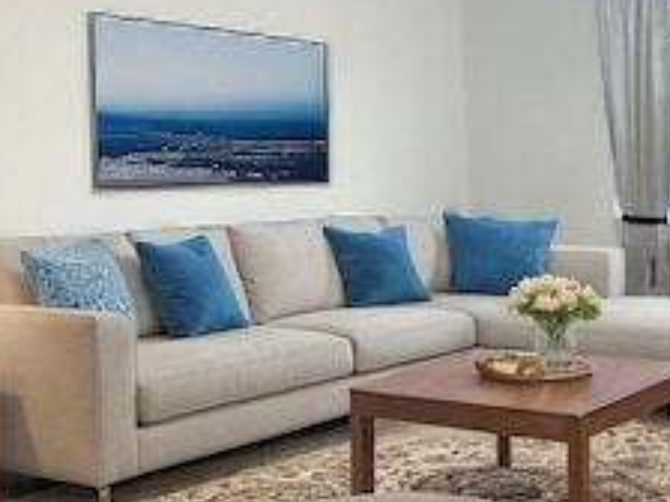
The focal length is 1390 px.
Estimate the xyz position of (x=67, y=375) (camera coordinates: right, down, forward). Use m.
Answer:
(-0.88, 0.41, 4.59)

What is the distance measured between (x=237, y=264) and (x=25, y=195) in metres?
0.95

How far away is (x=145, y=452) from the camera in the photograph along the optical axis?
4674mm

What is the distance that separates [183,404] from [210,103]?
2073 millimetres

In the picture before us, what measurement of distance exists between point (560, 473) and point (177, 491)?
136cm

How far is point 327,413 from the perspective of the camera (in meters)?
5.51

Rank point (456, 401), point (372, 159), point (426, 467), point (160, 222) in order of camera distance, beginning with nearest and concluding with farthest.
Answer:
point (456, 401) < point (426, 467) < point (160, 222) < point (372, 159)

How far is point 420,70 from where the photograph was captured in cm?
785

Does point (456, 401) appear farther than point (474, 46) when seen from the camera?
No

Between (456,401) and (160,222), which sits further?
(160,222)

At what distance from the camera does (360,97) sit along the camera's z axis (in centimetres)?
742

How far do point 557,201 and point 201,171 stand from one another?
228 centimetres

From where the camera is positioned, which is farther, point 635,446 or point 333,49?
point 333,49

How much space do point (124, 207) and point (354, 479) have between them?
219 centimetres

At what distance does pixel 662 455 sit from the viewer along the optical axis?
515 centimetres

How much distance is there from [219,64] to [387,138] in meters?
1.39

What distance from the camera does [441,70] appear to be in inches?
315

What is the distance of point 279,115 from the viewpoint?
22.5ft

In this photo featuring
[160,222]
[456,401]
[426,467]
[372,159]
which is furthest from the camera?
[372,159]

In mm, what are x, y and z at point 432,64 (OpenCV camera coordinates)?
(550, -1052, 7942)

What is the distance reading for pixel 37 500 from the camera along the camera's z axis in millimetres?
4802

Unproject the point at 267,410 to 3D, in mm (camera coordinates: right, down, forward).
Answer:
(-252, 600, 5205)

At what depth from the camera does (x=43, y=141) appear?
19.1 feet
